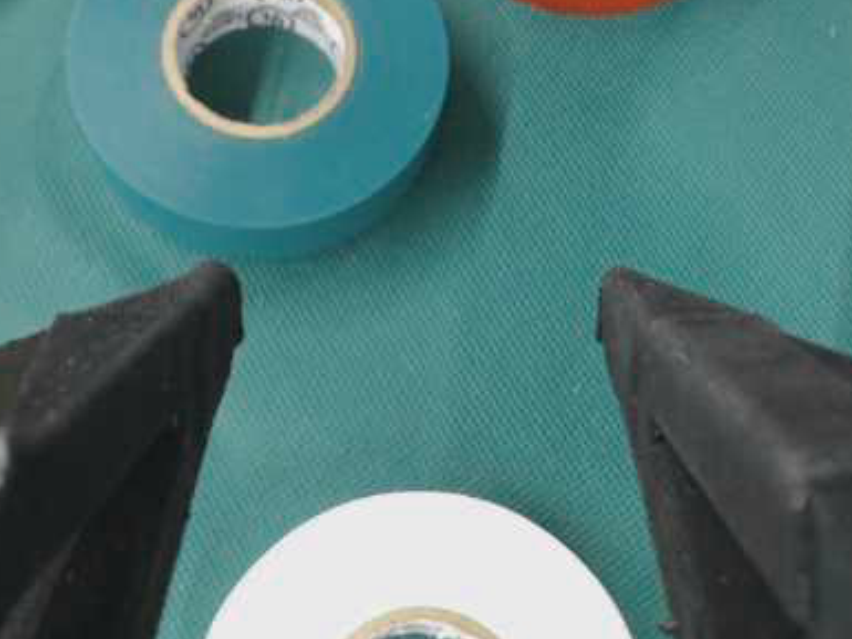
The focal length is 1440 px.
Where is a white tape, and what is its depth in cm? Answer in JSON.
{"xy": [419, 598], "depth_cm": 23.7}
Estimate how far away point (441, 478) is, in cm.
26.3
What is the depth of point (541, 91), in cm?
29.4
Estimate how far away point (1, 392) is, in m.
0.11
